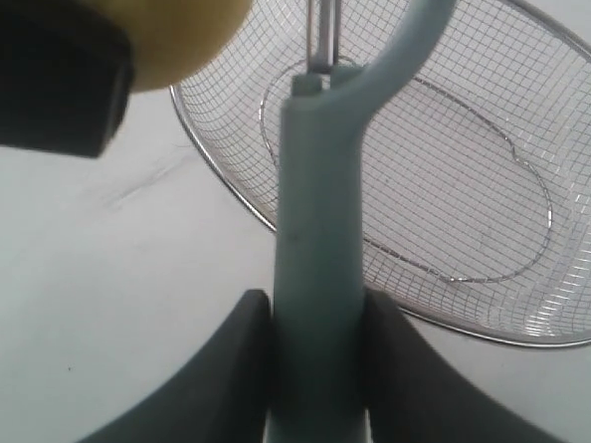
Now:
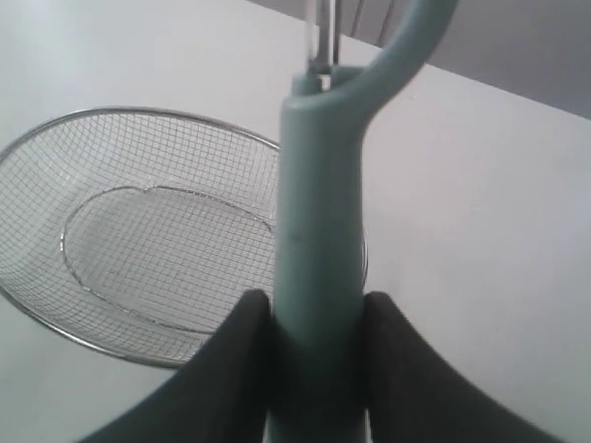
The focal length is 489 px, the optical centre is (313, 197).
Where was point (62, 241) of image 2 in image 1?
[261, 107]
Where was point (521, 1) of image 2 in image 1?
out of view
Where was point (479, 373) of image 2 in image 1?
out of view
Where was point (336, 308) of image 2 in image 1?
moved
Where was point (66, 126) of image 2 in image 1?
out of view
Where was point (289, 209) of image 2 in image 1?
moved
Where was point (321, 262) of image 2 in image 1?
moved
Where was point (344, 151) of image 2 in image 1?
moved
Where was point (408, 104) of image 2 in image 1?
out of view
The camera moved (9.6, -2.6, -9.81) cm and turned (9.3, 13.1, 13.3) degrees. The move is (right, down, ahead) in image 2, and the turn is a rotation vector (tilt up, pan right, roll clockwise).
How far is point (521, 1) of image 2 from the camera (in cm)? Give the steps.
In image 1: out of view, so can't triangulate
Estimated depth: about 83.9 cm
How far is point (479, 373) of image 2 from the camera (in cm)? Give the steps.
In image 1: out of view, so can't triangulate
Estimated depth: about 42.2 cm
